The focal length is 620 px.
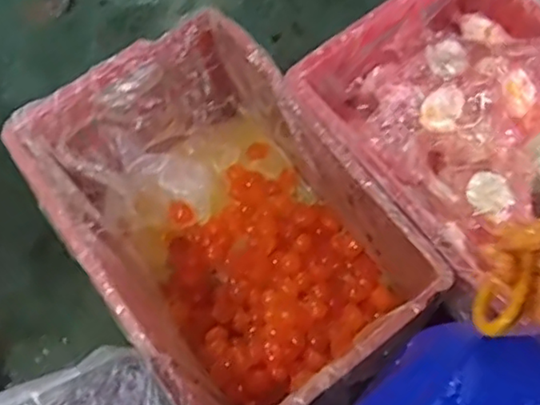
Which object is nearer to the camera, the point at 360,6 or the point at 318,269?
the point at 318,269

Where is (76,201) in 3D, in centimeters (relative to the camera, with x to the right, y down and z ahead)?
(-21.6, -0.1, 71.6)

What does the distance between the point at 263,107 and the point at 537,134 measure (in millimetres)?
335

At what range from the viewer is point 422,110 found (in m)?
0.742

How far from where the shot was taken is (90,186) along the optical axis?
79.7cm

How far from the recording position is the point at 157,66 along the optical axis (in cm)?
76.0

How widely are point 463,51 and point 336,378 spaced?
0.415 meters

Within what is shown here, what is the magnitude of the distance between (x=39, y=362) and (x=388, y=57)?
62.3 centimetres

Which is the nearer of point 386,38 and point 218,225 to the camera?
point 386,38

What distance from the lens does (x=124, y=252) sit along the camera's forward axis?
764 millimetres

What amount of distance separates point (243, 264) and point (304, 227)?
0.322ft

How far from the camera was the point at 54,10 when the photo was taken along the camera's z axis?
1053 mm

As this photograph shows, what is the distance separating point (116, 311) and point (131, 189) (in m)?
0.229

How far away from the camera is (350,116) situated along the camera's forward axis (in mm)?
693

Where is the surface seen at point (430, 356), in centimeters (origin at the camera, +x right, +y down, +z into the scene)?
(12.5, 11.9, 47.1)

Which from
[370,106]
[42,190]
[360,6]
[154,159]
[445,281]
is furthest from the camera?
[360,6]

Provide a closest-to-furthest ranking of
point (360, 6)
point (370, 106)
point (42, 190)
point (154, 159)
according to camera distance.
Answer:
point (42, 190) < point (370, 106) < point (154, 159) < point (360, 6)

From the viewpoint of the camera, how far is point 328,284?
828 millimetres

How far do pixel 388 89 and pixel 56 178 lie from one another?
40.3 cm

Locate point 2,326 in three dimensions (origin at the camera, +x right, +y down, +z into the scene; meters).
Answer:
(-0.366, 0.170, 0.883)

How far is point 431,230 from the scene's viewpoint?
0.634 metres

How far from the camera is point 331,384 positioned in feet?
1.960

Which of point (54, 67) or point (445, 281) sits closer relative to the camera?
point (445, 281)
